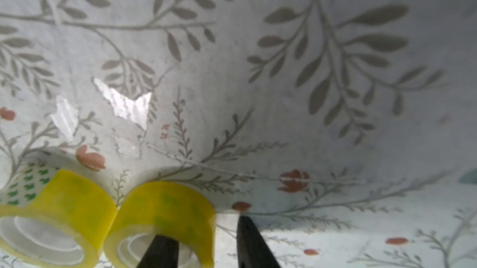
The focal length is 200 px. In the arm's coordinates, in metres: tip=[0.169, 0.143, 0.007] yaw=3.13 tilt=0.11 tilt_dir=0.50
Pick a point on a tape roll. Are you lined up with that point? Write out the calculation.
Tape roll: at (165, 209)
Going straight down, the gripper lands at: (211, 228)
Error right in the picture ~ -0.017 m
Error up in the picture ~ 0.021 m
Picture right, in the arm's axes = (cos(yaw), sin(yaw)) = (cos(3.13), sin(3.13)) = (-1.000, 0.012)
Picture up, in the arm's axes = (-sin(yaw), cos(yaw)) = (-0.012, -1.000)
Move = error right * picture right + error up * picture up = -0.017 * (-1.000, 0.012) + 0.021 * (-0.012, -1.000) = (0.017, -0.021) m
Target = tip + move = (0.169, 0.143) + (0.017, -0.021) = (0.186, 0.122) m
Distance to move = sqrt(0.017**2 + (-0.021)**2) = 0.027 m
Lined up (within 0.02 m)? 0.027 >= 0.02, so no
